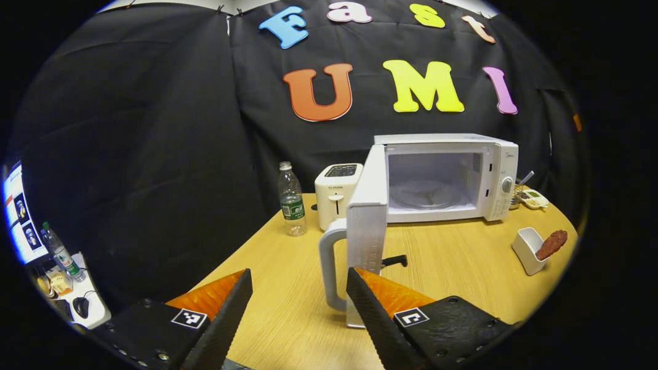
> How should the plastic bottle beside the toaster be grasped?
Gently around its body, keeping it upright
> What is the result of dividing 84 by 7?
12
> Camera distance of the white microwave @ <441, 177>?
About 588 millimetres.
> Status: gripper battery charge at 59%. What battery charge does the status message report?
59%
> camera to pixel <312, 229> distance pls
About 530 millimetres.
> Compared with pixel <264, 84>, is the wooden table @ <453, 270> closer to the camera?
Yes.
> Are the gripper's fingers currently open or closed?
Open
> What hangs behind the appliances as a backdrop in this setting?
A black cloth decorated with colourful letters hangs behind the appliances.
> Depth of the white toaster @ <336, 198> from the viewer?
About 456 millimetres.
